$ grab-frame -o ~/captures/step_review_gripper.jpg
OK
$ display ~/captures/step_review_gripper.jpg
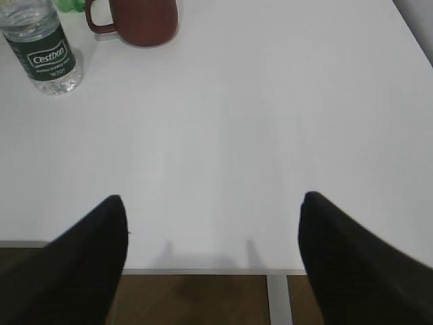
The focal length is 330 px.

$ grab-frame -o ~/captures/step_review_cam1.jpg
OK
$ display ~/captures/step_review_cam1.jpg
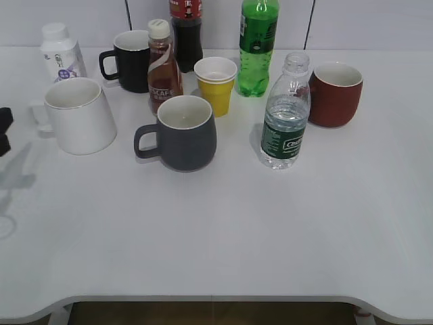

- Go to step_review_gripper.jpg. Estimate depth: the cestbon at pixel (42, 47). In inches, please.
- The cestbon at pixel (42, 47) has a depth from the camera of 14.0 inches.
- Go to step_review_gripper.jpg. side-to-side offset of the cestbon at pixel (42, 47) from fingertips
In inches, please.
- The side-to-side move that centers the gripper on the cestbon at pixel (42, 47) is 7.0 inches left.
